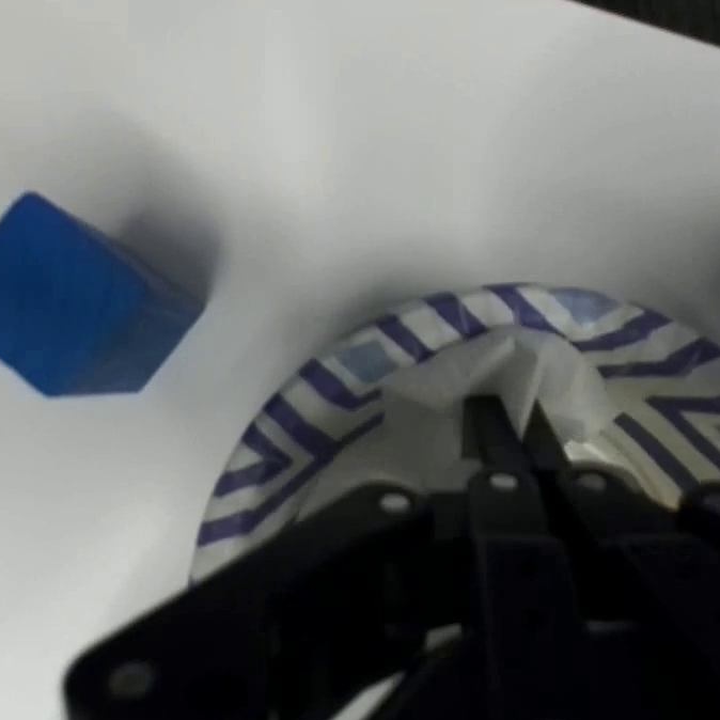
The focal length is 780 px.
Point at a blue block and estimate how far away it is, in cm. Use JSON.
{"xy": [53, 298], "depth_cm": 15.2}
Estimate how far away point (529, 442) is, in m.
0.146
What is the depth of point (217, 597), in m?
0.099
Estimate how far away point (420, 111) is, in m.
0.219
